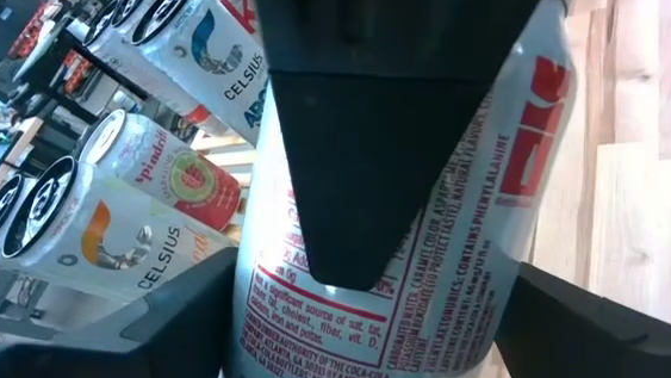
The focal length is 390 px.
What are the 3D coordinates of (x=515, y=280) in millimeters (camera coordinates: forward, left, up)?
(83, -38, -20)

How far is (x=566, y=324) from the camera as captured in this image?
0.07m

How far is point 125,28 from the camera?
11.87 inches

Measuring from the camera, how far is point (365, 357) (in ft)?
0.23

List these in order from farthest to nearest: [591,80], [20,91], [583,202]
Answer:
1. [20,91]
2. [591,80]
3. [583,202]

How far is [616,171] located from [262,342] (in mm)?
385

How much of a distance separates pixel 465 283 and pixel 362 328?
0.067 ft

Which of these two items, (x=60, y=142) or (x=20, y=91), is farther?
(x=20, y=91)

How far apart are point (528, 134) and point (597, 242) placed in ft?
1.08

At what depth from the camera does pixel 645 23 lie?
40.5 centimetres

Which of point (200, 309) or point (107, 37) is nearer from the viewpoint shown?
point (200, 309)

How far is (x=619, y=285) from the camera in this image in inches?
12.12

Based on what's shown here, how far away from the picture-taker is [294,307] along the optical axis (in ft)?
0.24

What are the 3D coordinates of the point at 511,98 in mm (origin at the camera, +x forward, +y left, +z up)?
(65, -29, 15)

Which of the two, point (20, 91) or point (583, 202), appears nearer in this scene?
point (583, 202)

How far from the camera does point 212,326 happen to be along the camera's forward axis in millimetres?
81

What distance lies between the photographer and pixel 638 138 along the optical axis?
354 mm

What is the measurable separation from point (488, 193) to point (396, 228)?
0.064 ft

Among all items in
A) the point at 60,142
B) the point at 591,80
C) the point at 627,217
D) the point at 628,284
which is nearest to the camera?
the point at 628,284

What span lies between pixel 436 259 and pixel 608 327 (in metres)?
0.03

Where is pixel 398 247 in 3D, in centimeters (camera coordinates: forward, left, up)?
(6.7, -1.1, -1.0)

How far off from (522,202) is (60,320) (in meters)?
3.35

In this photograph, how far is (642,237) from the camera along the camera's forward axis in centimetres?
31.5
